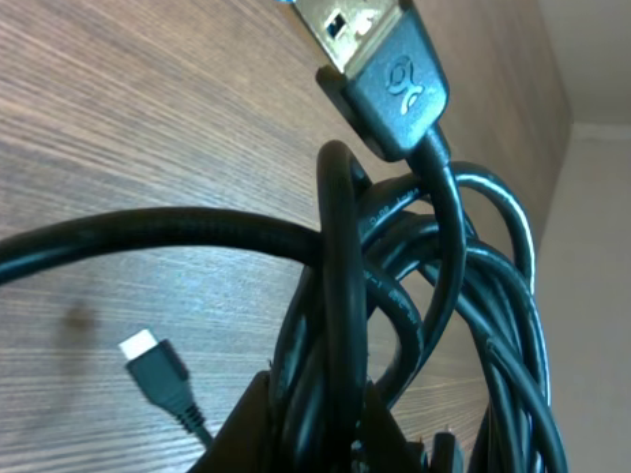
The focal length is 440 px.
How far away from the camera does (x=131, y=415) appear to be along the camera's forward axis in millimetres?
225

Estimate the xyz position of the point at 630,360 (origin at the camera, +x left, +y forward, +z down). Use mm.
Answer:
(-515, 717, 203)

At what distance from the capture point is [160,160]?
210mm

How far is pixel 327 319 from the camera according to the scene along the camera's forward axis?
76 mm

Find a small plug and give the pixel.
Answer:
(160, 371)

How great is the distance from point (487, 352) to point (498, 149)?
1.616ft

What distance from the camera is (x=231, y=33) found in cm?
22.7

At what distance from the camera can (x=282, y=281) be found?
0.964 ft

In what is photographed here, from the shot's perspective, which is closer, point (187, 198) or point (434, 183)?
point (434, 183)

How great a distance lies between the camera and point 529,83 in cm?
60.2

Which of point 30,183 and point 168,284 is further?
point 168,284

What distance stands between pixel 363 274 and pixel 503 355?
6.4 cm

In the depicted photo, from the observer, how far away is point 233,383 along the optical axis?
0.277 metres

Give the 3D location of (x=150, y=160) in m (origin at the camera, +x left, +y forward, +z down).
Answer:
(0.077, 0.207, -0.036)

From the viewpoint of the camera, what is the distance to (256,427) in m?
0.066

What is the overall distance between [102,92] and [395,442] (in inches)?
7.17

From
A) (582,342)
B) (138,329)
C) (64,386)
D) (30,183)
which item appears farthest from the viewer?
(582,342)
